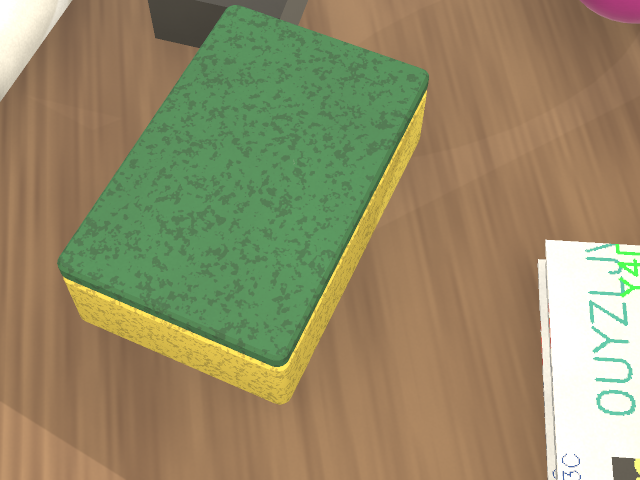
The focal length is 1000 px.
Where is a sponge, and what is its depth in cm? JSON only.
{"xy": [248, 201], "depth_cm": 27.4}
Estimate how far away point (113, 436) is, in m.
0.274
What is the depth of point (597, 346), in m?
0.274
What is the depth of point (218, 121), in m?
0.287
